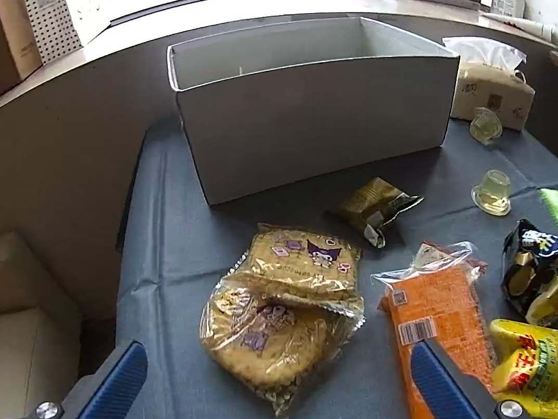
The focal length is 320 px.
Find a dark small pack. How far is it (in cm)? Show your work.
Pixel: (373, 208)
Endpoints: (355, 230), (392, 184)
Size in pixels = √((392 - 355)² + (230 - 184)²) = 59 px
Real size ≈ 4.9 cm
Depth = focal length · real size / size in pixels = 320 · 4.9 / 59 = 26.6 cm
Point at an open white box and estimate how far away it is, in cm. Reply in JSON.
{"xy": [313, 107], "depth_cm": 25.9}
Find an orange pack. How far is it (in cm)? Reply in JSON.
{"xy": [448, 320], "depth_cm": 17.5}
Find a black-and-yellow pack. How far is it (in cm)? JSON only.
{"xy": [532, 279], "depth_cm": 18.2}
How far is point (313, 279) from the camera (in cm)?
19.6
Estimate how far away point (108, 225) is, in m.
0.57
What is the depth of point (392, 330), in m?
0.21
